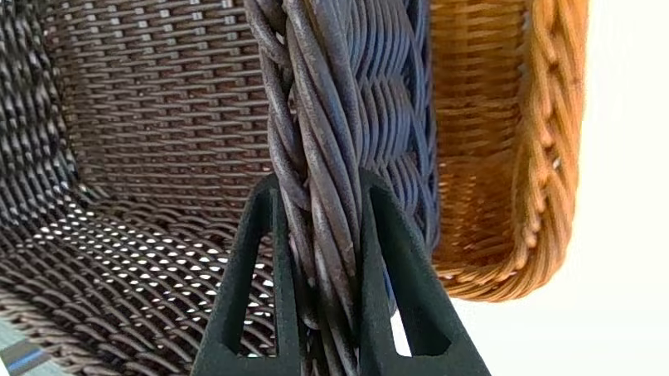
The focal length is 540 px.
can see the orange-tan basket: true
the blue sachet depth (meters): not in frame
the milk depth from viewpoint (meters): milk not visible
